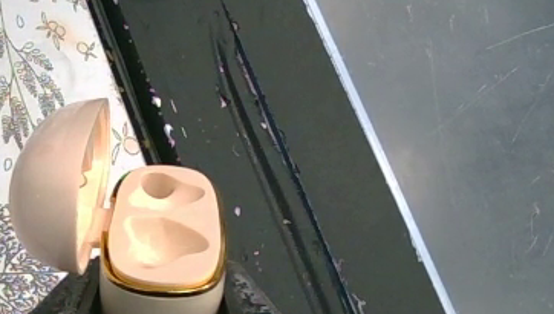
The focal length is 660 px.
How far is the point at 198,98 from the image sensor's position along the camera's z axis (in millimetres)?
326

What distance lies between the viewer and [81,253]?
0.366 feet

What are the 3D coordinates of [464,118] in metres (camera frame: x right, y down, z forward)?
(0.114, -0.023, 0.436)

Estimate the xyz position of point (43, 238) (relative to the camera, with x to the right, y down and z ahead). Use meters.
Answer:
(-0.041, 0.014, 0.109)

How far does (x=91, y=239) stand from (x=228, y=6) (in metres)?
0.262

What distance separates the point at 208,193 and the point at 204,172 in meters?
0.182

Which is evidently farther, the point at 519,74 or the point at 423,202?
the point at 519,74

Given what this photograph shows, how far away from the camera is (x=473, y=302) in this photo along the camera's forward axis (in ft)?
1.241

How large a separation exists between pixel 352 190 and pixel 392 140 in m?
0.050

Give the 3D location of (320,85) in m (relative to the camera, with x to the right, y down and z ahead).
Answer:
(0.022, -0.039, 0.374)

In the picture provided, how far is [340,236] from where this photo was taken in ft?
1.120

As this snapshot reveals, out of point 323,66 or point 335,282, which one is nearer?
point 335,282

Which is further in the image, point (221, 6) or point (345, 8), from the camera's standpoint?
point (345, 8)

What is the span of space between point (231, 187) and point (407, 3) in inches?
7.98

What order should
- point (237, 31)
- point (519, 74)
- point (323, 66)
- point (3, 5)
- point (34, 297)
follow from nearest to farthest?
point (34, 297)
point (3, 5)
point (237, 31)
point (323, 66)
point (519, 74)

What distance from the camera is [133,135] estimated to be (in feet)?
0.982

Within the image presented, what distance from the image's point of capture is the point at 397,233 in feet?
1.196

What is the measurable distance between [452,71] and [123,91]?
9.12 inches

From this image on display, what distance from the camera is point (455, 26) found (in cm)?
46.9

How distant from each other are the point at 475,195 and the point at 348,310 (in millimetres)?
129

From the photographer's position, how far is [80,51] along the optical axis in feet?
0.983

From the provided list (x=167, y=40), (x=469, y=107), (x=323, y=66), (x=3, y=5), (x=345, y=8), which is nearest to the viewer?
(x=3, y=5)

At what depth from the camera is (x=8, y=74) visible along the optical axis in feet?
0.900
